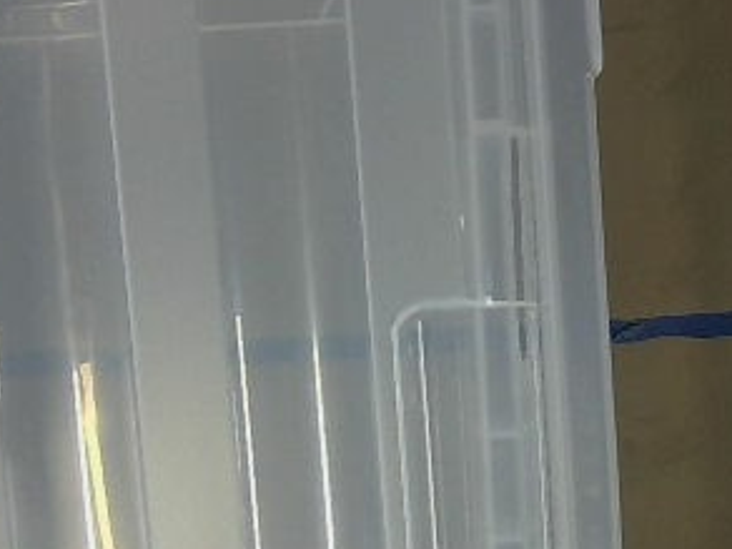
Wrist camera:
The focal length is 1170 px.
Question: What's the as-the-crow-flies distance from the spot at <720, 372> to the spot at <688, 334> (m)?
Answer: 0.020 metres.

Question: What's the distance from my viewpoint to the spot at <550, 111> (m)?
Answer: 0.271 metres.

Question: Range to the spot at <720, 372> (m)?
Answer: 0.454 metres.

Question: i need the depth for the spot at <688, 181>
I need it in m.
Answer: 0.454 metres.

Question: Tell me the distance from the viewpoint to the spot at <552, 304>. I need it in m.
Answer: 0.281 metres.

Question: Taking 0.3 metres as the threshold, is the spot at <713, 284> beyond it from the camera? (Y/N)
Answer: Y.

